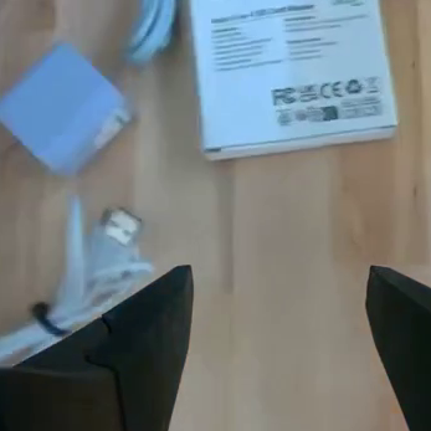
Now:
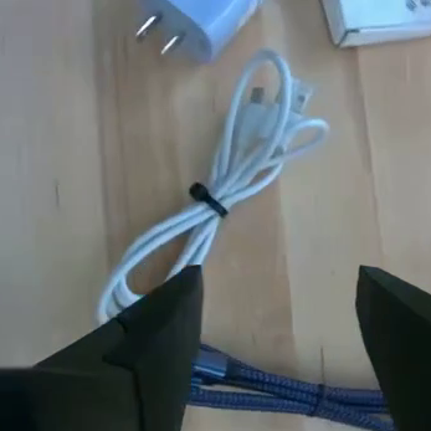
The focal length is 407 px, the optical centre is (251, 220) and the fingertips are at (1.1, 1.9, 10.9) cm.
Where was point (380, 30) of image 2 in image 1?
[244, 148]
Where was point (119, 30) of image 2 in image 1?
out of view
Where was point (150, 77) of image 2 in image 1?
[22, 190]
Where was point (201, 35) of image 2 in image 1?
[43, 163]
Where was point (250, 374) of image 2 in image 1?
out of view
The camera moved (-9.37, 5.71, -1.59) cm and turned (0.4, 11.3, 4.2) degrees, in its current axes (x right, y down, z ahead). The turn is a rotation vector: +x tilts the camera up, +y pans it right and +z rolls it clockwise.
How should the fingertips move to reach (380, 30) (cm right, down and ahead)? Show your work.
Same point in image 1: (244, 148)
Lens distortion: small
Without the rotation = (244, 148) rotated by (-0.4, -11.3, -4.2) degrees = (157, 153)
Parallax in x = 157 - 380 = -223 px
Pixels from centre = 157 - 251 = -94 px
Depth = (focal length * move right - pixels from centre * move ahead) / parallax = (407 * (-9.37) - (-94) * (-1.59)) / (-223) = (-3813.59 - 149.46) / (-223) = -3963.05 / (-223) = 17.8 cm
Right of the camera = (x - centre x) * depth / focal length = (380 - 251) * 17.8 / 407 = 5.6 cm
Down from the camera = (y - centre y) * depth / focal length = (30 - 220) * 17.8 / 407 = -8.3 cm
From the fingertips = (right, down, depth) - fingertips = (5.6, -8.3, 17.8) - (1.1, 1.9, 10.9) = (4.5, -10.2, 6.9) cm
Between the fingers? no
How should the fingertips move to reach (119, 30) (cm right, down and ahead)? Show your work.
Same point in image 1: out of view, so can't triangulate
Depth: about 17.5 cm
Right of the camera = (x - centre x) * depth / focal length = (119 - 251) * 17.5 / 407 = -5.7 cm
Down from the camera = (y - centre y) * depth / focal length = (30 - 220) * 17.5 / 407 = -8.2 cm
From the fingertips = (right, down, depth) - fingertips = (-5.7, -8.2, 17.5) - (1.1, 1.9, 10.9) = (-6.8, -10.1, 6.6) cm
Between the fingers? no
